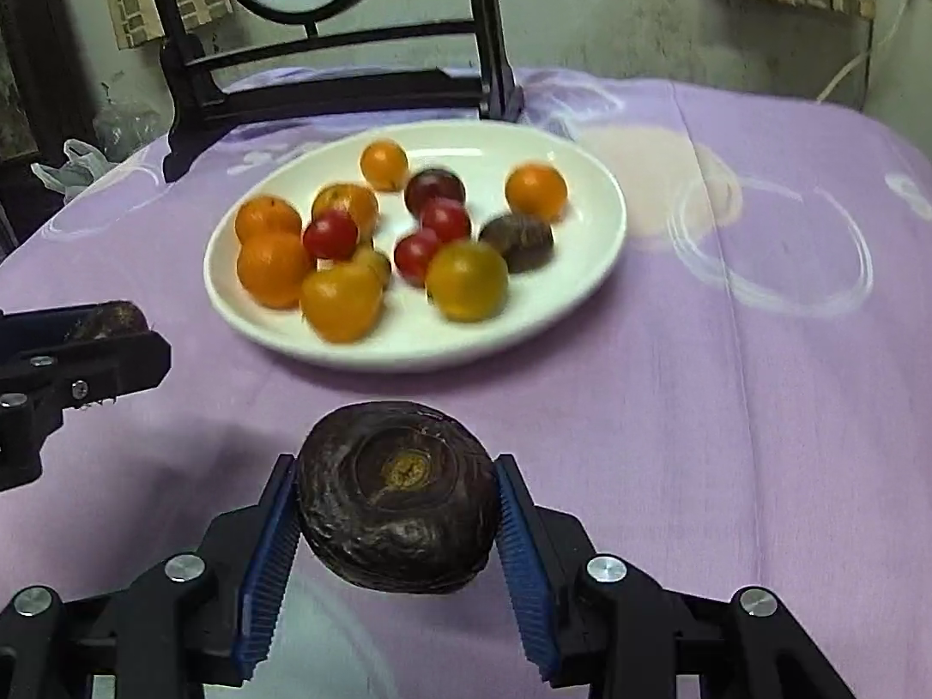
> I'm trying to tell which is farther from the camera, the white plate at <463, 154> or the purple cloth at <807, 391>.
The white plate, it's more distant.
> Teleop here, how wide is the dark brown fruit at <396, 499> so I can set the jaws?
Best guess: 41 millimeters.
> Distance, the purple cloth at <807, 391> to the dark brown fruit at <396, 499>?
Close to 213 millimeters.
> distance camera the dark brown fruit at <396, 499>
99 millimeters.
